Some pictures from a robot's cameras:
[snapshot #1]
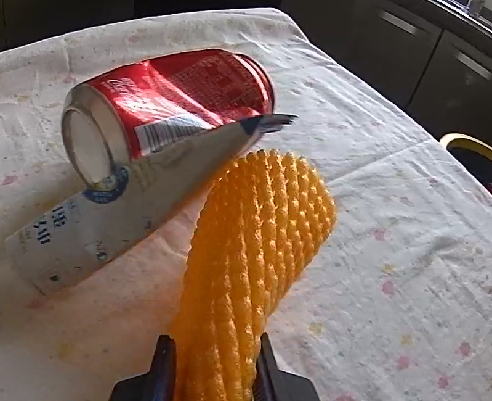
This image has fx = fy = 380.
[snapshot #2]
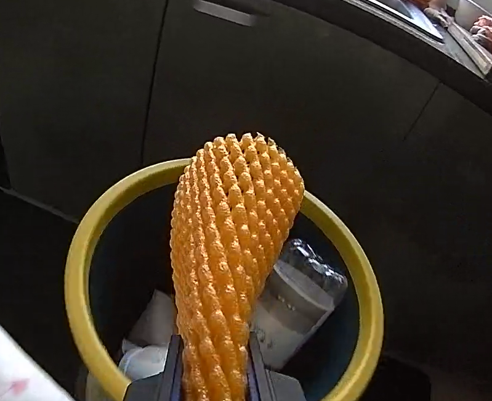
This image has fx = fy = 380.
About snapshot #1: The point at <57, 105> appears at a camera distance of 25 cm.
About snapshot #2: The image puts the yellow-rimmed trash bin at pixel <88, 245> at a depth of 24 cm.
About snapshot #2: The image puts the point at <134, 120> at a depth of 67 cm.
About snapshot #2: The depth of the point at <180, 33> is 54 cm.
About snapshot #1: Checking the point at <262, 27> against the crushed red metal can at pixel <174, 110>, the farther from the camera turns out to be the point at <262, 27>.
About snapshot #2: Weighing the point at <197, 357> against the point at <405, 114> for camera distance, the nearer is the point at <197, 357>.
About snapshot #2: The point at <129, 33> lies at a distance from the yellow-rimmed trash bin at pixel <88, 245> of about 44 cm.
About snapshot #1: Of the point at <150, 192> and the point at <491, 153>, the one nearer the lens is the point at <150, 192>.
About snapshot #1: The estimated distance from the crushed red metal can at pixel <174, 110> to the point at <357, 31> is 79 cm.
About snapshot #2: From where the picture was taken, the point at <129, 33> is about 55 cm away.
